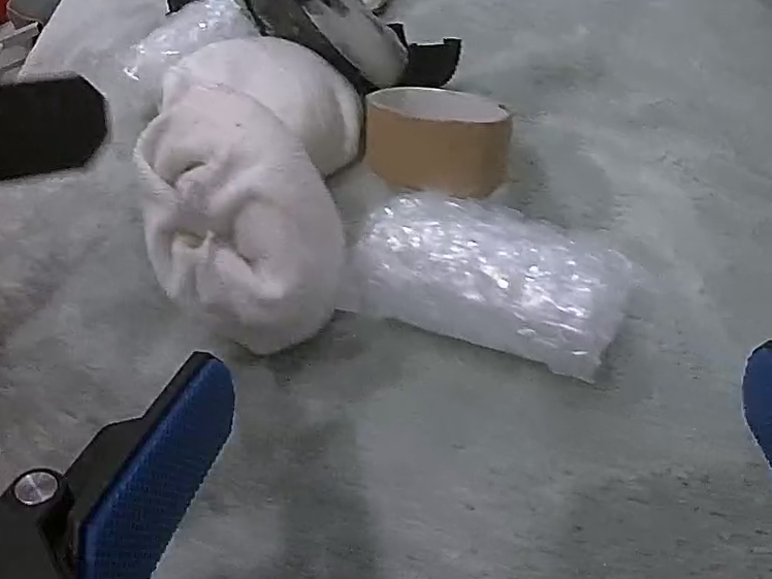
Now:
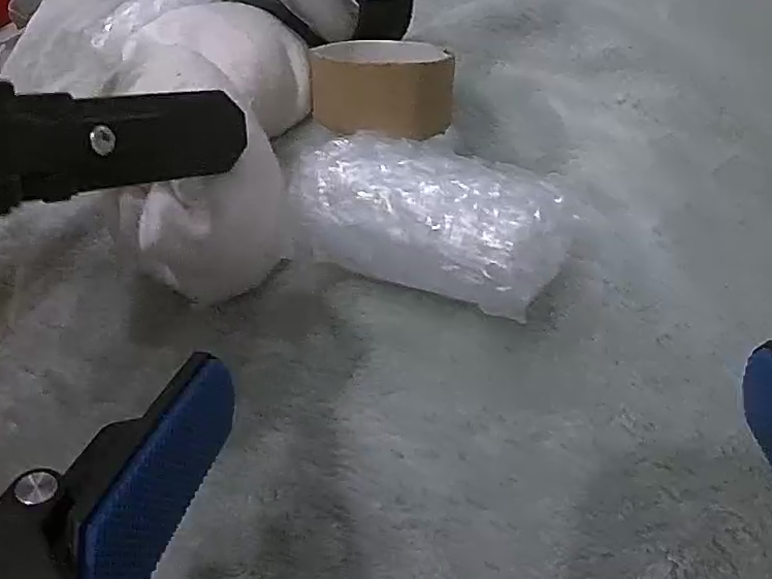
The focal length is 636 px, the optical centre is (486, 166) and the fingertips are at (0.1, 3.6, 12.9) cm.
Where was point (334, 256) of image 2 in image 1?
[402, 313]
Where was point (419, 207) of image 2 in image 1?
[496, 272]
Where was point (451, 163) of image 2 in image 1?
[522, 227]
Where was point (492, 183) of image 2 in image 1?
[567, 251]
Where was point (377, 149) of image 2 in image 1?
[447, 209]
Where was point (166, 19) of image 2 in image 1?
[208, 52]
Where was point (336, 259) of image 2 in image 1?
[404, 316]
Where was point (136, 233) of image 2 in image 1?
[193, 283]
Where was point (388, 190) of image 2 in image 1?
[465, 254]
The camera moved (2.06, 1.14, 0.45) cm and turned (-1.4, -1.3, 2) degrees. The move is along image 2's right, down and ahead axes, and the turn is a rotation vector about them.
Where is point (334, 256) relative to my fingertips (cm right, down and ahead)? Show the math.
In image 1: (402, 313)
Lens distortion: small
Without the rotation = (402, 313) rotated by (1.4, 1.3, -2) degrees = (422, 299)
Shift in x = 422 - 334 = 88 px
Pixels from centre = 422 - 486 = -64 px
Depth = (focal length · move right - pixels from centre · move ahead) / shift = (636 · 2.06 - (-64) · 0.45) / 88 = (1310.16 - (-28.8)) / 88 = 1338.96 / 88 = 15.2 cm
Right of the camera = (x - centre x) · depth / focal length = (334 - 486) · 15.2 / 636 = -3.6 cm
Down from the camera = (y - centre y) · depth / focal length = (256 - 166) · 15.2 / 636 = 2.2 cm
From the fingertips = (right, down, depth) - fingertips = (-3.6, 2.2, 15.2) - (0.1, 3.6, 12.9) = (-3.7, -1.4, 2.3) cm
Between the fingers? no
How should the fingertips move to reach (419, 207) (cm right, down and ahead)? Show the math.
In image 1: (496, 272)
Lens distortion: small
Without the rotation = (496, 272) rotated by (1.4, 1.3, -2) degrees = (514, 255)
Shift in x = 514 - 419 = 95 px
Pixels from centre = 514 - 486 = 28 px
Depth = (focal length · move right - pixels from centre · move ahead) / shift = (636 · 2.06 - 28 · 0.45) / 95 = (1310.16 - 12.6) / 95 = 1297.56 / 95 = 13.7 cm
Right of the camera = (x - centre x) · depth / focal length = (419 - 486) · 13.7 / 636 = -1.4 cm
Down from the camera = (y - centre y) · depth / focal length = (207 - 166) · 13.7 / 636 = 0.9 cm
From the fingertips = (right, down, depth) - fingertips = (-1.4, 0.9, 13.7) - (0.1, 3.6, 12.9) = (-1.5, -2.7, 0.8) cm
Between the fingers? no
